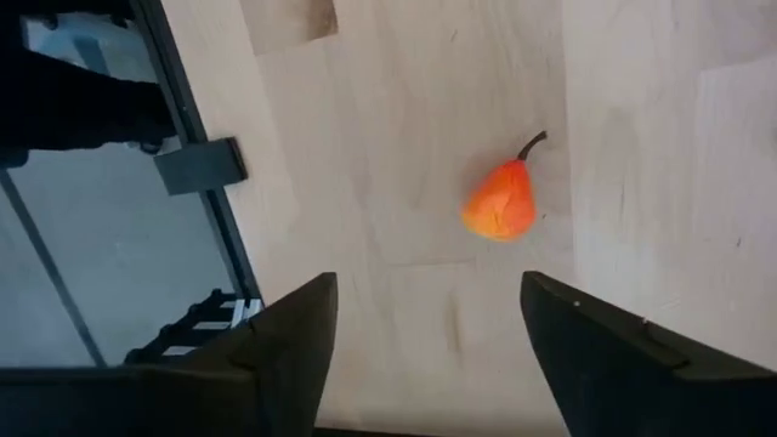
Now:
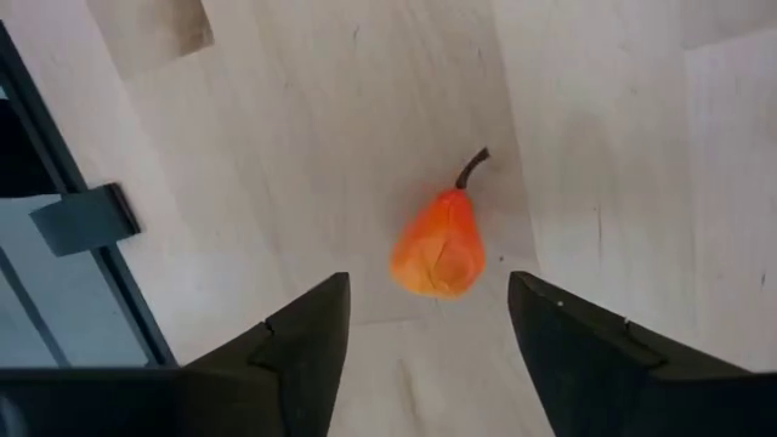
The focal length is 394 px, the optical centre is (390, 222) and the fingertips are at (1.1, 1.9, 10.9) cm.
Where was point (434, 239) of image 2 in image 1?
[500, 196]
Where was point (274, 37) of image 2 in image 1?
[389, 33]
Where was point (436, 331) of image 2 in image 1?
[484, 273]
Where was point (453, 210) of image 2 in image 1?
[515, 175]
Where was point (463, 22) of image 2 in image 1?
[537, 35]
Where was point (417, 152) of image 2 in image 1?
[490, 129]
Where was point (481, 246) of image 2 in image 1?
[533, 205]
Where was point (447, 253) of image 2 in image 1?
[511, 205]
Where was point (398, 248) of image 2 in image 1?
[472, 199]
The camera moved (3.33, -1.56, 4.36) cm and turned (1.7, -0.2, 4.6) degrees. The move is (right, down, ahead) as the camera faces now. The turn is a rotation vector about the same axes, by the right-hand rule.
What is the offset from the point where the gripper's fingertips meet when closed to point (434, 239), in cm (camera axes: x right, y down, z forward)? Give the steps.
In image 1: (500, 196)
Lens distortion: small
Without the rotation = (500, 196) rotated by (-1.7, 0.2, -4.6) degrees = (499, 199)
Disparity in x = 499 - 434 = 65 px
Pixels from centre = 499 - 390 = 109 px
Depth = (focal length · move right - pixels from centre · move ahead) / disparity = (394 · 3.33 - 109 · 4.36) / 65 = (1312.02 - 475.24) / 65 = 836.78 / 65 = 12.9 cm
Right of the camera = (x - centre x) · depth / focal length = (434 - 390) · 12.9 / 394 = 1.4 cm
Down from the camera = (y - centre y) · depth / focal length = (239 - 222) · 12.9 / 394 = 0.6 cm
From the fingertips = (right, down, depth) - fingertips = (1.4, 0.6, 12.9) - (1.1, 1.9, 10.9) = (0.3, -1.3, 2.0) cm
Between the fingers? no
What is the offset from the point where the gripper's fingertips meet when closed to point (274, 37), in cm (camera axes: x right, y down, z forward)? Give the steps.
In image 1: (389, 33)
Lens distortion: small
Without the rotation = (389, 33) rotated by (-1.7, 0.2, -4.6) degrees = (376, 48)
Disparity in x = 376 - 274 = 102 px
Pixels from centre = 376 - 390 = -14 px
Depth = (focal length · move right - pixels from centre · move ahead) / disparity = (394 · 3.33 - (-14) · 4.36) / 102 = (1312.02 - (-61.04)) / 102 = 1373.06 / 102 = 13.5 cm
Right of the camera = (x - centre x) · depth / focal length = (274 - 390) · 13.5 / 394 = -4.0 cm
Down from the camera = (y - centre y) · depth / focal length = (37 - 222) · 13.5 / 394 = -6.3 cm
From the fingertips = (right, down, depth) - fingertips = (-4.0, -6.3, 13.5) - (1.1, 1.9, 10.9) = (-5.1, -8.2, 2.6) cm
Between the fingers? no
